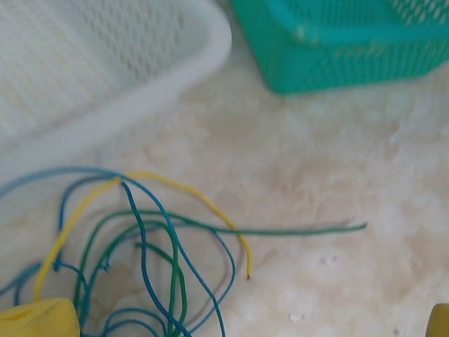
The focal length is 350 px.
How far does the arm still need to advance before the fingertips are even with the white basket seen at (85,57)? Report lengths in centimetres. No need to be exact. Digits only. 25
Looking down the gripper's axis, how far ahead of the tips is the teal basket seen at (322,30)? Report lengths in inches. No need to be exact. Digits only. 7
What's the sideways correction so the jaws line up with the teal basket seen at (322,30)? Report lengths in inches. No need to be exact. right by 2
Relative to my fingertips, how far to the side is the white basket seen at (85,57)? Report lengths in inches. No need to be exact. left by 6
